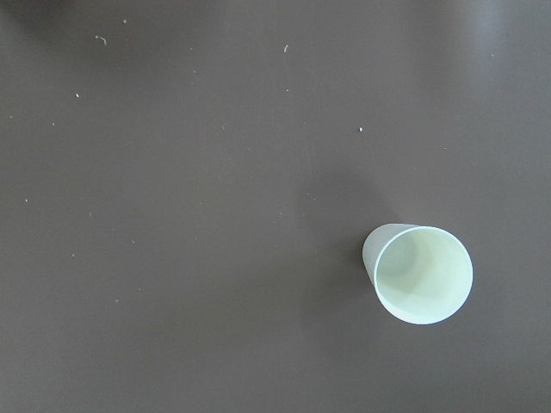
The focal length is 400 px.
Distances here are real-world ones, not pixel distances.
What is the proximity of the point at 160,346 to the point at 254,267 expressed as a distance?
0.401 feet

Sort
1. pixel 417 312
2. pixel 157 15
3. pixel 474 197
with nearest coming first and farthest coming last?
pixel 417 312
pixel 157 15
pixel 474 197

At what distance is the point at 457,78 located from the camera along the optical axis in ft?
1.219

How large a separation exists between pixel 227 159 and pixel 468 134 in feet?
0.750

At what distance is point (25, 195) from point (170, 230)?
13.9 centimetres

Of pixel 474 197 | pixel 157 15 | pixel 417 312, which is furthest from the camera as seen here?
pixel 474 197

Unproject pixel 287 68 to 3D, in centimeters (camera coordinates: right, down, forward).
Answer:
(1.0, -12.9, 36.8)

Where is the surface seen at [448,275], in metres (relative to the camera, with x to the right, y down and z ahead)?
(0.146, 0.057, 0.339)

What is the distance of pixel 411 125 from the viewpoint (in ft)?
1.233

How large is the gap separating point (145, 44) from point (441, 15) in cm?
27.1

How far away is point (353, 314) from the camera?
1.298ft

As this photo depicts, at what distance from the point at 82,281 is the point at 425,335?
0.341 meters

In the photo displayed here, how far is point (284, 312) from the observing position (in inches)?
15.50

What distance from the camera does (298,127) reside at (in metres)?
0.374

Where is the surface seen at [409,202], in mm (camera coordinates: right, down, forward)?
(128, -6, 384)

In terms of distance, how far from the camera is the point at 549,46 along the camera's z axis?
0.370 metres

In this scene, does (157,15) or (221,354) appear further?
(221,354)

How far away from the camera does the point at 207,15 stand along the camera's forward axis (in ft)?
1.186

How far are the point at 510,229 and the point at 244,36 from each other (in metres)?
0.312

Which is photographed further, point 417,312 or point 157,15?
point 157,15

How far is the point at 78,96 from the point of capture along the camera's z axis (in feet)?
1.204

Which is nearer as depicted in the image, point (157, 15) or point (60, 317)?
point (157, 15)

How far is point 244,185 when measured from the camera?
1.244ft
